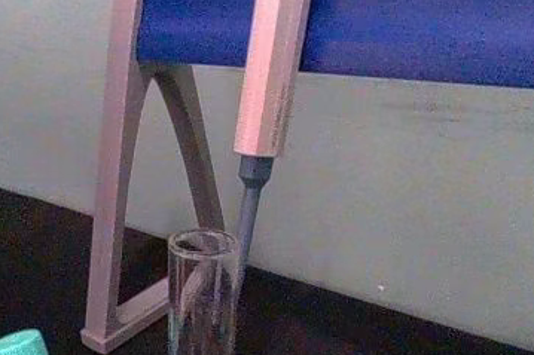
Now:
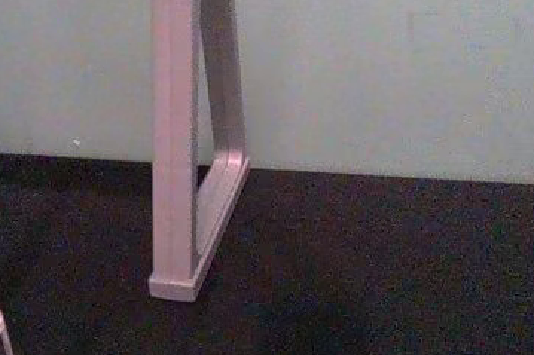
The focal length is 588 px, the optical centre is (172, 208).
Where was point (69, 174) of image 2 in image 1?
[371, 326]
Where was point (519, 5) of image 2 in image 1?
out of view
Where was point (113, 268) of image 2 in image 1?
out of view
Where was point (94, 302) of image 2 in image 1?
out of view
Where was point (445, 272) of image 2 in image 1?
out of view
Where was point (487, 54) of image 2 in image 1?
out of view
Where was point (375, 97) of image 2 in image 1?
out of view
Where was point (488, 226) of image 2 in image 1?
out of view
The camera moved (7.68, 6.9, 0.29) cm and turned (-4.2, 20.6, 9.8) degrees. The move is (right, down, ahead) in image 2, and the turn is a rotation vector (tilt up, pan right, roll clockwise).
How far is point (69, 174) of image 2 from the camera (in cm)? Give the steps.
Same point in image 1: (371, 326)
Lens distortion: small
Without the rotation = (371, 326) rotated by (4.2, -20.6, -9.8) degrees = (165, 260)
Disparity in x = 165 - 69 = 96 px
Pixels from centre = 165 - 172 = -7 px
Depth = (focal length * move right - pixels from centre * move ahead) / disparity = (588 * 7.68 - (-7) * 0.29) / 96 = (4515.84 - (-2.03)) / 96 = 4517.87 / 96 = 47.1 cm
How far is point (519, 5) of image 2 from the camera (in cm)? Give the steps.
Same point in image 1: out of view, so can't triangulate
Estimated depth ~ 35.9 cm
